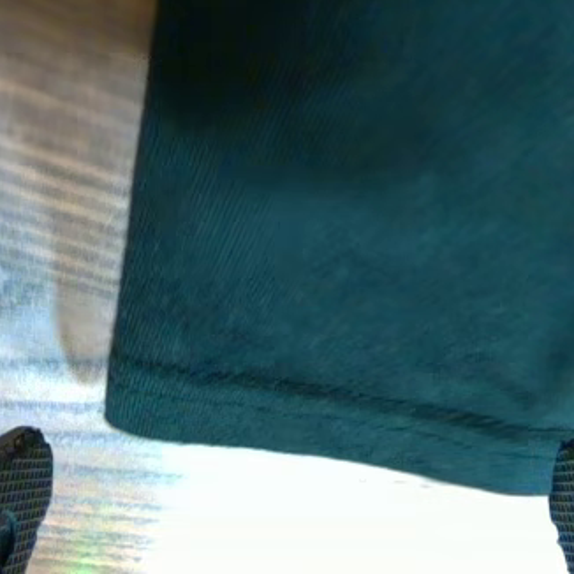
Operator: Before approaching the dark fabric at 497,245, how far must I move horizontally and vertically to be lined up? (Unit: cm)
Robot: 3.1 cm right; 3.5 cm up
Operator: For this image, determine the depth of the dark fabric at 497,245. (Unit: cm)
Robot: about 9.0 cm
